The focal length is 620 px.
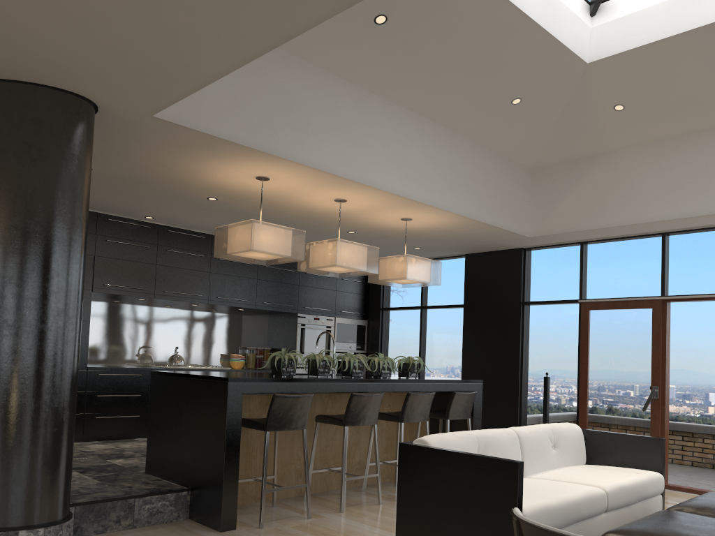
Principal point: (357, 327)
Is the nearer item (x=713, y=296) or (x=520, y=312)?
(x=713, y=296)

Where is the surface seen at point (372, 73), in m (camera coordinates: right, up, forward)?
(0.12, 2.10, 5.12)

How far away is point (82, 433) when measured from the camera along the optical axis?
6627mm

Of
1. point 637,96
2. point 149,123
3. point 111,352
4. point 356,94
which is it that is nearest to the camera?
point 149,123

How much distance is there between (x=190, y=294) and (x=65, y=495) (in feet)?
13.6

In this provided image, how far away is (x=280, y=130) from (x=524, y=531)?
11.5ft

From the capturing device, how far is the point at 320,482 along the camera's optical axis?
566 cm

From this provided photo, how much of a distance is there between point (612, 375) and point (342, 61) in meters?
4.49

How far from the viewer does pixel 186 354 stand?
826 cm

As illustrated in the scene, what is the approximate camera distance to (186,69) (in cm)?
328

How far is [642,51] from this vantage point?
17.0 feet

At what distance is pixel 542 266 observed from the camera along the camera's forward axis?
304 inches

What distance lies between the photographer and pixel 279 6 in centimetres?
266

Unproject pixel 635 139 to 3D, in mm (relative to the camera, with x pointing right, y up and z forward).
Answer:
(2835, 1915, 6281)

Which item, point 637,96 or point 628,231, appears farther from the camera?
point 628,231

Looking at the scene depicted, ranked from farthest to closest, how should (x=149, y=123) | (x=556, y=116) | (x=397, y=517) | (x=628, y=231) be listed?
(x=628, y=231)
(x=556, y=116)
(x=149, y=123)
(x=397, y=517)

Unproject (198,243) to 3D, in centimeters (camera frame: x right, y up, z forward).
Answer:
(-197, 104, 763)

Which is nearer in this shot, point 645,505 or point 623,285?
point 645,505

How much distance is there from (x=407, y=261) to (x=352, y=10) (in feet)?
7.91

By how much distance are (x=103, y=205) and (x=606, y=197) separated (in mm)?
5320

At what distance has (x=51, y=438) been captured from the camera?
139 inches

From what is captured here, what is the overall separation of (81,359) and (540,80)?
5.40 metres

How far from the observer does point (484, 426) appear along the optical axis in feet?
26.5
